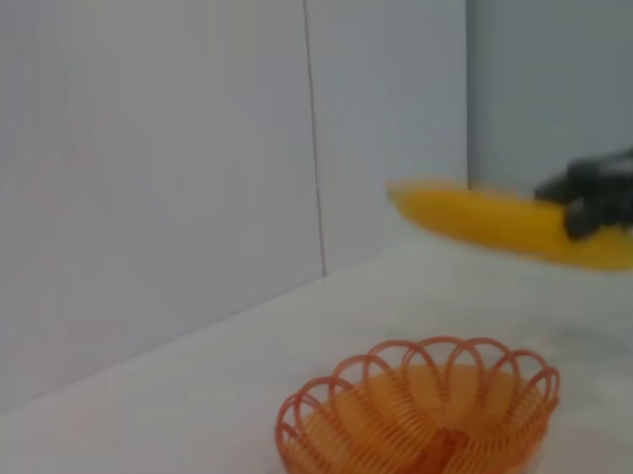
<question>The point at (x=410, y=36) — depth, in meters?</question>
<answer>~0.829 m</answer>
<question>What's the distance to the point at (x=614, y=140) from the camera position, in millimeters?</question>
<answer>~876 mm</answer>
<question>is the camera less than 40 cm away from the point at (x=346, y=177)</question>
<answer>no</answer>
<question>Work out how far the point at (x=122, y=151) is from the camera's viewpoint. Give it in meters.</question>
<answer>~0.518 m</answer>
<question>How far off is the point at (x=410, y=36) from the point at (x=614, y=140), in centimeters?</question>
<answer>~31.8 cm</answer>
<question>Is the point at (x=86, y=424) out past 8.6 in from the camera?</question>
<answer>yes</answer>
